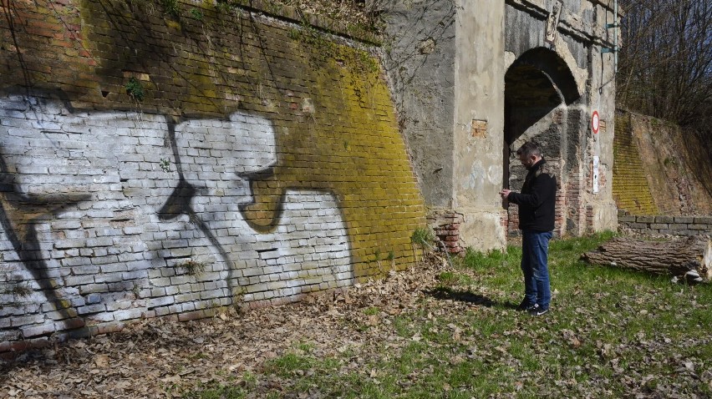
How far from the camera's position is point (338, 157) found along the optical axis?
8641 mm

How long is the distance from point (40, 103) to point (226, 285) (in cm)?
248

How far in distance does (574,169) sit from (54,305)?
1253cm

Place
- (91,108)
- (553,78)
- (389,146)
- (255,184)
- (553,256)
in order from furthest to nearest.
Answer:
(553,78), (553,256), (389,146), (255,184), (91,108)

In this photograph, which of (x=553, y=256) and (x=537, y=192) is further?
(x=553, y=256)

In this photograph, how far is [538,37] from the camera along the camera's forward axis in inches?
507

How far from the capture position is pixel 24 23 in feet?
19.2

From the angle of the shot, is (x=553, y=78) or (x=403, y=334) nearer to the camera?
(x=403, y=334)

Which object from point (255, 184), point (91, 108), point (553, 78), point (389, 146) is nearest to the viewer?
point (91, 108)

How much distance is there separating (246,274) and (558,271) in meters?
5.17

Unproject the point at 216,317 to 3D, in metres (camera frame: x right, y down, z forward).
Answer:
(-1.40, 1.18, 6.61)

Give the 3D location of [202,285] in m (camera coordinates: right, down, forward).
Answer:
(-1.53, 0.86, 6.61)

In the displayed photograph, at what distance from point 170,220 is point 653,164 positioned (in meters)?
20.5

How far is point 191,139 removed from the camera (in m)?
6.93

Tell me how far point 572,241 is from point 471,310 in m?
7.19

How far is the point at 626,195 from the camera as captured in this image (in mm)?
19844

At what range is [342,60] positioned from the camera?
30.7 feet

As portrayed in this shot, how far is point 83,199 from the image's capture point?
19.5 ft

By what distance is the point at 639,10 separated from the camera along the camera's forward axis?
2592 centimetres

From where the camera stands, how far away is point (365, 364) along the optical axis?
221 inches

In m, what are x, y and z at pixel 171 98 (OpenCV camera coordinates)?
(-1.91, -1.04, 6.84)

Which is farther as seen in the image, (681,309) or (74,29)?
(681,309)

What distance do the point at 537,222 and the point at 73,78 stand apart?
4880 mm
